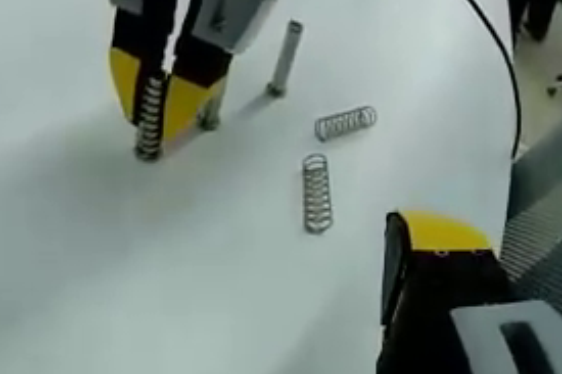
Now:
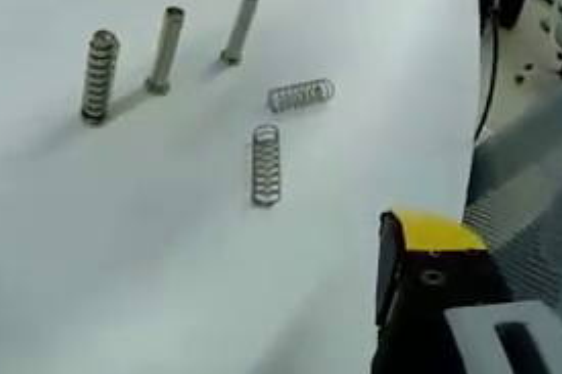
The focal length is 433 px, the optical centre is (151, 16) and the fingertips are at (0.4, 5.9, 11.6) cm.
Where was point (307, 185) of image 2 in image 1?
[354, 209]
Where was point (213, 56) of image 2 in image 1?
[260, 89]
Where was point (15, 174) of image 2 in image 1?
[44, 198]
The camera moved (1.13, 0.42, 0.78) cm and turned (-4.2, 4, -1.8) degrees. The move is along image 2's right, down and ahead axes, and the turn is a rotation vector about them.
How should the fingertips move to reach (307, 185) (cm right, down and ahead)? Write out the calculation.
In image 1: (354, 209)
Lens distortion: too large to triangulate
Estimated depth ~ 22.6 cm
Right of the camera ~ 9.0 cm
Down from the camera ~ 9.8 cm
Offset = (right, down, depth) - fingertips = (9.0, 9.8, 22.6) - (0.4, 5.9, 11.6) = (8.6, 3.9, 11.0) cm
Between the fingers? no
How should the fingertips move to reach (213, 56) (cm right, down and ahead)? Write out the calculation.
In image 1: (260, 89)
Lens distortion: too large to triangulate
Estimated depth ~ 32.4 cm
Right of the camera = (x - centre x) * depth / focal length = (213 - 151) * 32.4 / 433 = 4.6 cm
Down from the camera = (y - centre y) * depth / focal length = (56 - 16) * 32.4 / 433 = 3.0 cm
Offset = (right, down, depth) - fingertips = (4.6, 3.0, 32.4) - (0.4, 5.9, 11.6) = (4.2, -2.9, 20.8) cm
Between the fingers? no
